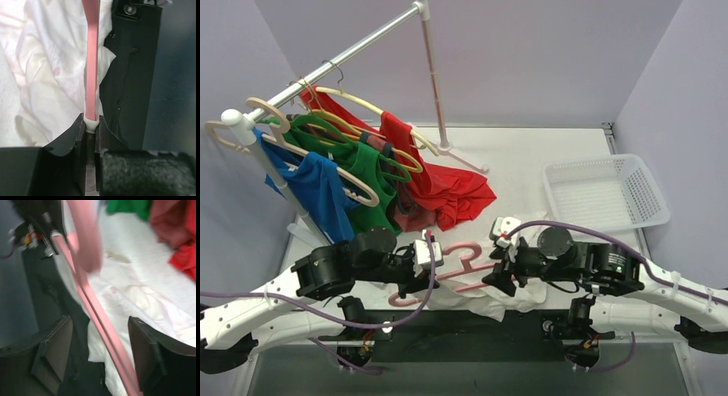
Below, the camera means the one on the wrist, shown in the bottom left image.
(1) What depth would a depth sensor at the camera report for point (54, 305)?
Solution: 0.426 m
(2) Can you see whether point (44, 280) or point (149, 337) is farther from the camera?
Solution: point (44, 280)
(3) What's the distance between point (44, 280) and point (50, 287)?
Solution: 0.028 m
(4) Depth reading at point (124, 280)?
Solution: 0.327 m
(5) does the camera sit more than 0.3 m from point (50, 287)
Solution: yes
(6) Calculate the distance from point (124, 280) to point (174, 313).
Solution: 0.159 m
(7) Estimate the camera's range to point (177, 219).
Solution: 0.397 m
